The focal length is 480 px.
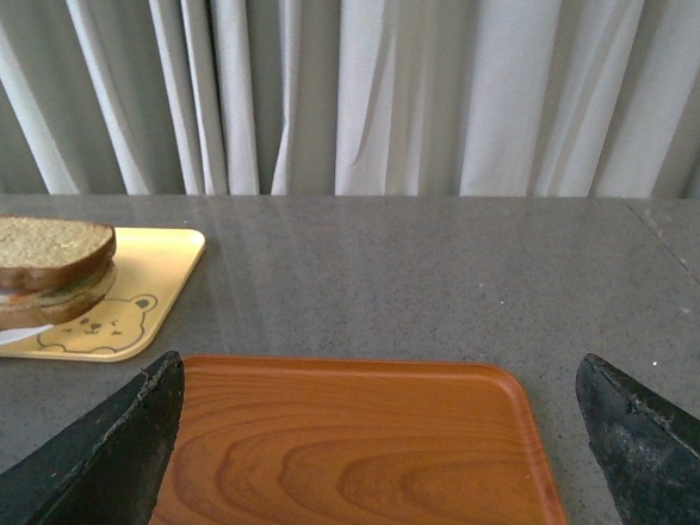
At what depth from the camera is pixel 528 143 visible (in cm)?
62.8

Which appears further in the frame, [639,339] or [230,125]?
[230,125]

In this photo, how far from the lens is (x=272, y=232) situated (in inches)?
24.24

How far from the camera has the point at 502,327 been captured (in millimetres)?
461

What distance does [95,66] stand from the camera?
0.60 meters

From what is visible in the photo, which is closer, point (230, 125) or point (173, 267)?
point (173, 267)

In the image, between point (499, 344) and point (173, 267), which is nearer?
point (499, 344)

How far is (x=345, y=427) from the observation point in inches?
14.34

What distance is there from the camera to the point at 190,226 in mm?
633

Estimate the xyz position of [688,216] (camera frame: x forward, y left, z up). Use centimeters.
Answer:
(64.3, -45.7, 6.2)

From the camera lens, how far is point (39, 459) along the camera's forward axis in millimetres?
66

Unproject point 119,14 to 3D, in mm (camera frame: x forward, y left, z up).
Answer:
(596, 296, 318)

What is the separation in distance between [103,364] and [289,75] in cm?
40.7

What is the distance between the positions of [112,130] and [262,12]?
0.27m

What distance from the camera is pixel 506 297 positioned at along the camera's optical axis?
50.0cm

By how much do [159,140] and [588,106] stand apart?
0.59 metres

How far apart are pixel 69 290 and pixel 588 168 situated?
2.117 ft

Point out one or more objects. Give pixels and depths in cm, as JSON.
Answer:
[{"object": "brown wooden tray", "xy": [353, 457], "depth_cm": 34.3}]
